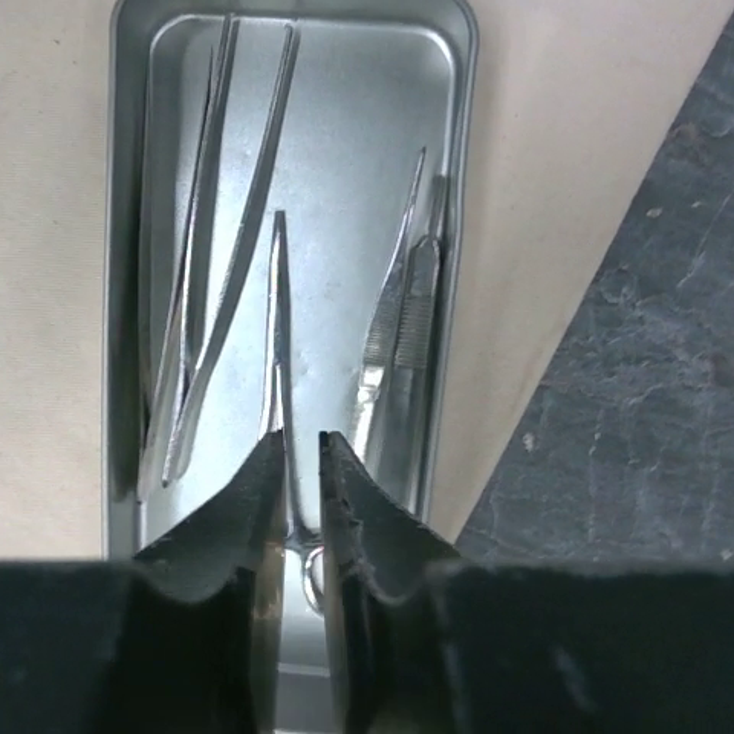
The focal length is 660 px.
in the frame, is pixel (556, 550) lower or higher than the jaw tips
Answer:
lower
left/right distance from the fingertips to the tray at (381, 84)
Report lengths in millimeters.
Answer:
right by 22 millimetres
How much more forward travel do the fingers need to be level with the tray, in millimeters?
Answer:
94 millimetres
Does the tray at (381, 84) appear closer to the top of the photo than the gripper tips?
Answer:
yes
